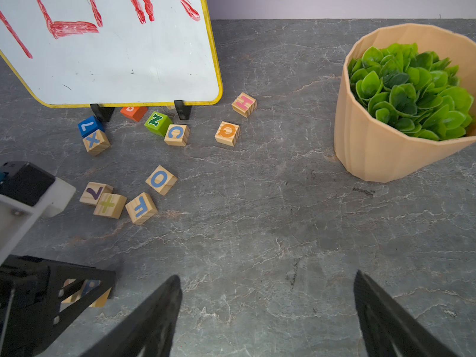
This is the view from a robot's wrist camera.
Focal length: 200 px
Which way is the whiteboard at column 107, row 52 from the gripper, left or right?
Looks like left.
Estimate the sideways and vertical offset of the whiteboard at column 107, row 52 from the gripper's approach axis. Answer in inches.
It's 9.2 inches left and 4.2 inches up.
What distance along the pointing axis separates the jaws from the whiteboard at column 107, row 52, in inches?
Something like 10.6 inches.
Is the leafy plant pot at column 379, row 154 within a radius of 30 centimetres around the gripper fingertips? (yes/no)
Yes.
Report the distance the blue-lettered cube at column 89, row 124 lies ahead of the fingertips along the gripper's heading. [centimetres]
27.4 centimetres forward.
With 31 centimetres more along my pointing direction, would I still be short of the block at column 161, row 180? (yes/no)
No.
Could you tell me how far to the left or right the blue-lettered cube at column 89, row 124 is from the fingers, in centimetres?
Estimate: 30.3 centimetres left.
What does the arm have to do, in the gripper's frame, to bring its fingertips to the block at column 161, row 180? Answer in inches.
The gripper should go 6.0 inches left, 1.9 inches down and 7.4 inches forward.
